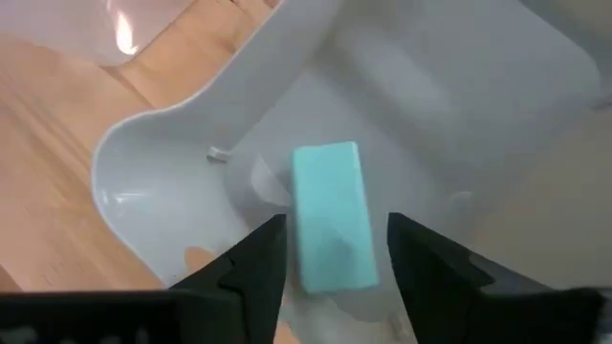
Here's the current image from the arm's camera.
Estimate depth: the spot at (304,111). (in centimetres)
Roughly 17.0 centimetres.
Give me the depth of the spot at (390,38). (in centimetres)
Looks like 16.6 centimetres.
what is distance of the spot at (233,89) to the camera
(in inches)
It's 5.2 inches away.
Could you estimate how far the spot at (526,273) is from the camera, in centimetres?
It's roughly 15.4 centimetres from the lens.
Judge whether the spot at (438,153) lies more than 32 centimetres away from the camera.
no
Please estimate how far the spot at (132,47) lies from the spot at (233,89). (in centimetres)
Looks like 10.2 centimetres.
